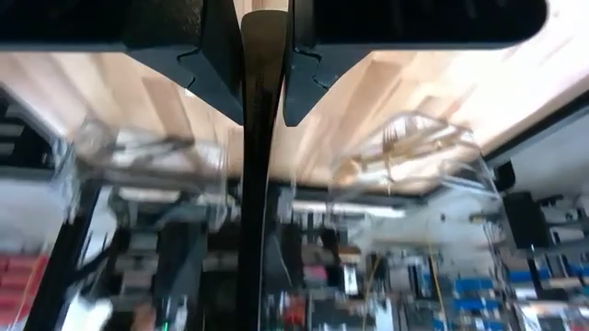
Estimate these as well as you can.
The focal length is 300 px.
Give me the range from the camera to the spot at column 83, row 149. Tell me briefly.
52 centimeters or so.
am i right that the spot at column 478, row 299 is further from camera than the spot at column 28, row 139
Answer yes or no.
Yes
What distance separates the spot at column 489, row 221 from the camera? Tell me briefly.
About 373 centimeters from the camera.
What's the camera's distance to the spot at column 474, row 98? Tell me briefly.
The spot at column 474, row 98 sits about 38 centimeters away.
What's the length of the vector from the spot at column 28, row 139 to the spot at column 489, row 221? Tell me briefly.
Looks like 442 centimeters.
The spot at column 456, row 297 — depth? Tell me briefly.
I'd say 478 centimeters.
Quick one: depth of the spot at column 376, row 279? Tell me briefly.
About 503 centimeters from the camera.
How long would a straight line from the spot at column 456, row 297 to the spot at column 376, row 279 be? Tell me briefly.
approx 126 centimeters
